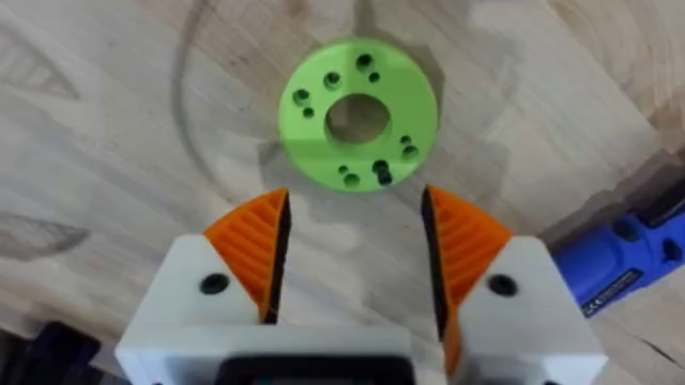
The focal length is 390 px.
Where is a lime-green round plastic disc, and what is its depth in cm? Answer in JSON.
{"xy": [359, 113], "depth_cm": 23.3}
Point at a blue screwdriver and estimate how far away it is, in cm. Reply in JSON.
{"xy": [627, 262], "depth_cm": 24.0}
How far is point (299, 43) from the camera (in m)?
0.215
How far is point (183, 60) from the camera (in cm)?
22.0
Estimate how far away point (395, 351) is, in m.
0.108
